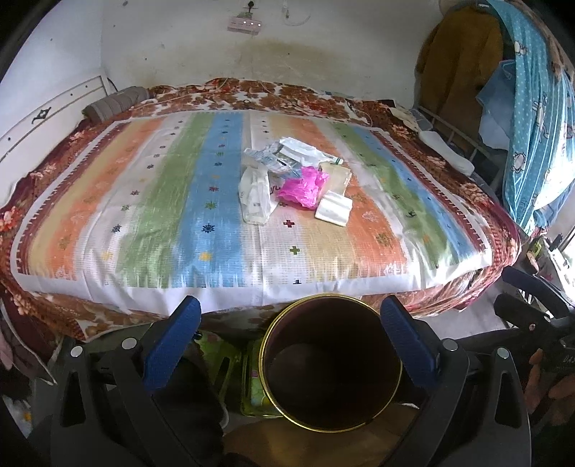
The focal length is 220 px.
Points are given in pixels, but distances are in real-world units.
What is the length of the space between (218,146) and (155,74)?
1.007 metres

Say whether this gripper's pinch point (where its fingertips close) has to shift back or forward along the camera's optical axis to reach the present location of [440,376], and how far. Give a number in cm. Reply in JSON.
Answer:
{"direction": "back", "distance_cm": 7.8}

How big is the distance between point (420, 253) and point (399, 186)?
267mm

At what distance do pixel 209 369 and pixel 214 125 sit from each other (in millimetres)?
799

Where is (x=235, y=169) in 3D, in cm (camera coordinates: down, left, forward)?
(-16.9, 13.7, 51.9)

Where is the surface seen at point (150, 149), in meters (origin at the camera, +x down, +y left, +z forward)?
(-0.275, 0.437, 0.546)

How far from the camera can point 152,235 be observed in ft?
1.113

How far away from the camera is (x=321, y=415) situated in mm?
340

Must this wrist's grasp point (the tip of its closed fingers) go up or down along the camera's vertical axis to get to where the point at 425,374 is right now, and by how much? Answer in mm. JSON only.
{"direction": "down", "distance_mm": 17}

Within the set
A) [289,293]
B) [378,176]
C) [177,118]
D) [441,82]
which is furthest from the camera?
[441,82]

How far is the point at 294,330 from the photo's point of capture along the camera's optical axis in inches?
17.92

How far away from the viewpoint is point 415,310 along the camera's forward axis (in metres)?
0.534

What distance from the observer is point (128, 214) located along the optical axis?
35.6cm

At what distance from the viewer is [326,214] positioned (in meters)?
0.426

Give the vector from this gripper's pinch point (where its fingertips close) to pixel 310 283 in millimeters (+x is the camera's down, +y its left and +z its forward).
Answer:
(41, -33, 232)

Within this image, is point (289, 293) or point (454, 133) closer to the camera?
point (289, 293)

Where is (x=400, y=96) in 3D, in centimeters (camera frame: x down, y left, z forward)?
(-98.5, -76.5, 117.4)

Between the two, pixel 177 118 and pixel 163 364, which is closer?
pixel 163 364

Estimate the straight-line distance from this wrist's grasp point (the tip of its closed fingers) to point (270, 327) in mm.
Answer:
224

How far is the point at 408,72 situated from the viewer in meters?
1.028

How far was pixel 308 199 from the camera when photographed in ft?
1.362

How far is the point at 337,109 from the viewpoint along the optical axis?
1.062 meters

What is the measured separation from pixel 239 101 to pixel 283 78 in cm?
36.6

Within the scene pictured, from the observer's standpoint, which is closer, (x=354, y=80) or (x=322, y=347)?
(x=322, y=347)

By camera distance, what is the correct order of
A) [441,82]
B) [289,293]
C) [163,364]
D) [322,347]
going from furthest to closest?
1. [441,82]
2. [322,347]
3. [289,293]
4. [163,364]

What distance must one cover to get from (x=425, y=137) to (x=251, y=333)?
1.323 metres

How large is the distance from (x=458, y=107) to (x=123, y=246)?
1.568 metres
